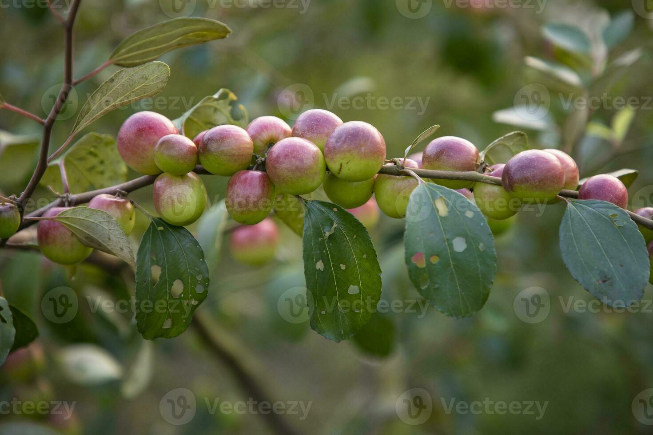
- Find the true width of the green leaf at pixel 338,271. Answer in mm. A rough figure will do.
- About 33mm.
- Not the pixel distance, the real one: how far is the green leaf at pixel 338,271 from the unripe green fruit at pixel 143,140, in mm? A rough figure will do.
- Somewhere around 105mm.
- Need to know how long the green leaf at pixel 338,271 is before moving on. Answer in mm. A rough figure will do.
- About 61mm, I think.
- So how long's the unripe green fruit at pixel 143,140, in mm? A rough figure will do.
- About 27mm, I think.
